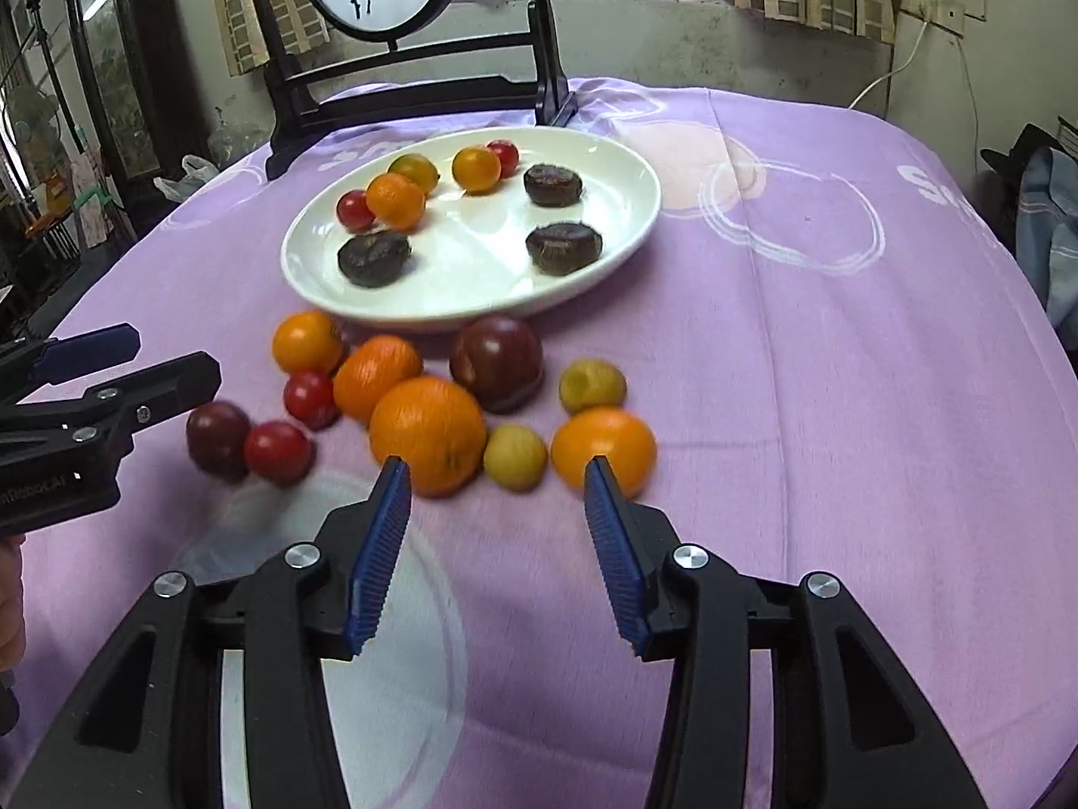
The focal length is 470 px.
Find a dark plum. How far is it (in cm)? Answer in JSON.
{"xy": [497, 363], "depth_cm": 19.2}
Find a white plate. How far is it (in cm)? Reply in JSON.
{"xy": [467, 308], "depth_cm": 20.7}
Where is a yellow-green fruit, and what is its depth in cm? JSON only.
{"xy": [514, 457], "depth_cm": 17.3}
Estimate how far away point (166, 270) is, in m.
0.373
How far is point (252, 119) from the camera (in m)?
1.282
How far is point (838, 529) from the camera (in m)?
0.137
